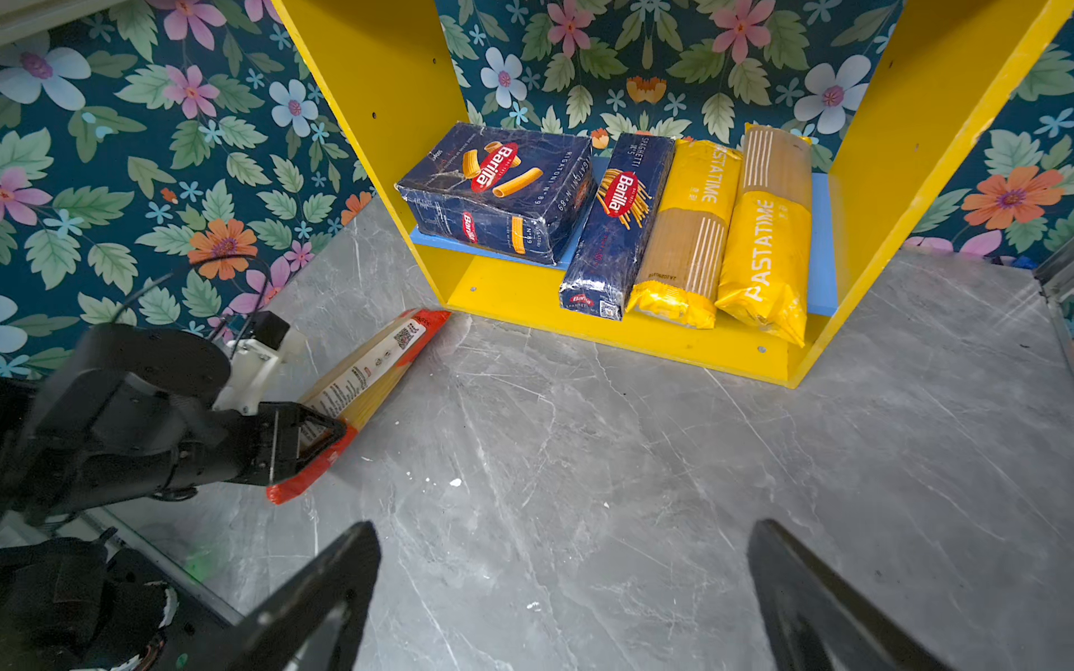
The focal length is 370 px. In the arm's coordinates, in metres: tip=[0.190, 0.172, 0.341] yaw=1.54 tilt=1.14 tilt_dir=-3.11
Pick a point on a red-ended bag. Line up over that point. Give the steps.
Red-ended bag: at (380, 368)
Where the gripper would land: (611, 612)
Error right in the picture ≈ -0.263 m
Error up in the picture ≈ 0.236 m
Picture right, in the arm's axes = (cos(yaw), sin(yaw)) = (cos(1.54), sin(1.54)) = (0.031, 1.000)
Picture up, in the arm's axes = (-sin(yaw), cos(yaw)) = (-1.000, 0.031)
Move = error right × picture right + error up × picture up = -0.263 × (0.031, 1.000) + 0.236 × (-1.000, 0.031) = (-0.244, -0.256) m
Goal = tip + move = (0.190, 0.172) + (-0.244, -0.256) = (-0.054, -0.084) m
Distance to move = √((-0.244)² + (-0.256)²) = 0.354 m
Lined up before the move (within 0.02 m)? 0.354 ≥ 0.02, so no
